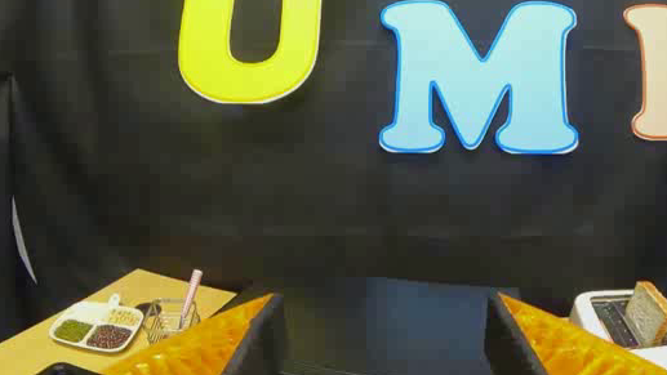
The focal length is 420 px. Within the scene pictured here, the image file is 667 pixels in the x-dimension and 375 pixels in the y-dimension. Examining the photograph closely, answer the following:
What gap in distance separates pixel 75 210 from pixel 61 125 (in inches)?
8.45

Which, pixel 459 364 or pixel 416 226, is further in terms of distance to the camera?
pixel 416 226

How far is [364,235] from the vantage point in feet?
2.383

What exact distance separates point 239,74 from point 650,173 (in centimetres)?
78.6

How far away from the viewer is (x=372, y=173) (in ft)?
2.296

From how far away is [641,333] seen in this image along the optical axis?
0.355 metres

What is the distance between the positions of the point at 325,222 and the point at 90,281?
0.583 meters

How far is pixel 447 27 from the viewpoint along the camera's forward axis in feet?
2.043

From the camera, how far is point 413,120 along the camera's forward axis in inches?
26.25

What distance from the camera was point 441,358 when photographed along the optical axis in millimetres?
348

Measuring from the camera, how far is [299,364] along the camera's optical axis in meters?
0.346

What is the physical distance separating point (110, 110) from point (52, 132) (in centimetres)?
15.8

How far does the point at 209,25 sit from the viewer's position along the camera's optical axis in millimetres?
693

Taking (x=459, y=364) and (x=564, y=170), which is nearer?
(x=459, y=364)

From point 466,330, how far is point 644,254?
516 millimetres

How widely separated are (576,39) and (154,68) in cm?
79.4

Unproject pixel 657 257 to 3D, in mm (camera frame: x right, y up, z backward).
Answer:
(626, -192, -633)

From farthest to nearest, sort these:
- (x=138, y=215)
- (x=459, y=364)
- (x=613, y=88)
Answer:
1. (x=138, y=215)
2. (x=613, y=88)
3. (x=459, y=364)

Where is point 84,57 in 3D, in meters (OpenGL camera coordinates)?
(-0.568, 0.296, -0.755)

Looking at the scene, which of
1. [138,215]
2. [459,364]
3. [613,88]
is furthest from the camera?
[138,215]

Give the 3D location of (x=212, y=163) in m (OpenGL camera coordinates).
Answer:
(-0.227, 0.046, -0.751)

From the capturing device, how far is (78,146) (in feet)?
2.586

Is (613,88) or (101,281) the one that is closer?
(613,88)
